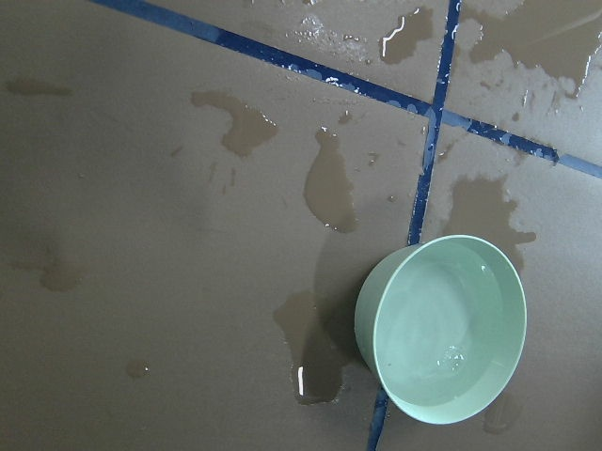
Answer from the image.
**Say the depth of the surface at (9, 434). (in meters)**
about 0.223 meters

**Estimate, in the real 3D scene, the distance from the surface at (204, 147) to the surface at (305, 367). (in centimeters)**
about 15.3 centimeters

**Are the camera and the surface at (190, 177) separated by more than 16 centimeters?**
yep

